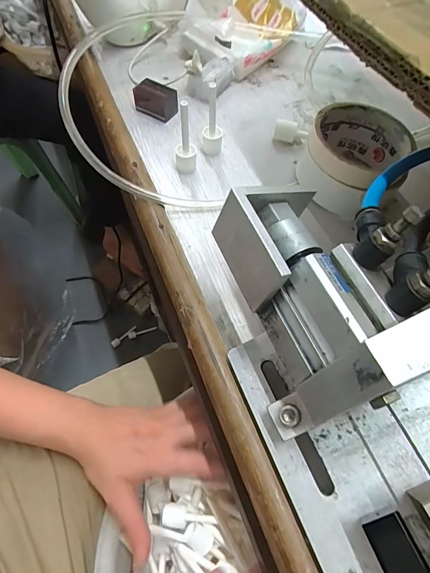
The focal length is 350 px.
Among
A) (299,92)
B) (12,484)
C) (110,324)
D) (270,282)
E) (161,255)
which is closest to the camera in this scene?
(270,282)

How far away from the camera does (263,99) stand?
15.27 inches

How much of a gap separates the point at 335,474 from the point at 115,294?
0.921 meters

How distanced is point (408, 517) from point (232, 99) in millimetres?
390

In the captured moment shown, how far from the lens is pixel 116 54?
424 millimetres

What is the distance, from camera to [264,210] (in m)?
0.212

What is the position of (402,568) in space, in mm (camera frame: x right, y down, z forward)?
(81, 122, 153)

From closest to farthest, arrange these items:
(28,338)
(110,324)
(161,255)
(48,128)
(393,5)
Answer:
1. (393,5)
2. (161,255)
3. (28,338)
4. (48,128)
5. (110,324)

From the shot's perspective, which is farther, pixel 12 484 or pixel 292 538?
pixel 12 484

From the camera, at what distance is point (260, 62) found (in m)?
0.402

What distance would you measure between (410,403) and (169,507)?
0.758ft

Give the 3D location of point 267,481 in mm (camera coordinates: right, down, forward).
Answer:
(30, 110, 200)

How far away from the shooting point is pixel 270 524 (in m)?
0.193

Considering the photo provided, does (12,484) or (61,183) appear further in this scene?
(61,183)

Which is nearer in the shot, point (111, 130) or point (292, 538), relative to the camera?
point (292, 538)

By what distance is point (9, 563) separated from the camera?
283mm

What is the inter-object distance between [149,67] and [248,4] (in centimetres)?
12.8

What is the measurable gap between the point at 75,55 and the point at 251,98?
0.179 metres

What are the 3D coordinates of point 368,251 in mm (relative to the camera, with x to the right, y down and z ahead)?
(70, -16, 163)

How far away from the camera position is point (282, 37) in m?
0.389

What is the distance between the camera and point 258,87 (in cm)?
39.8

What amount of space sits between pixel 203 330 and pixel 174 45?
375mm

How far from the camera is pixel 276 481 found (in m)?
0.200
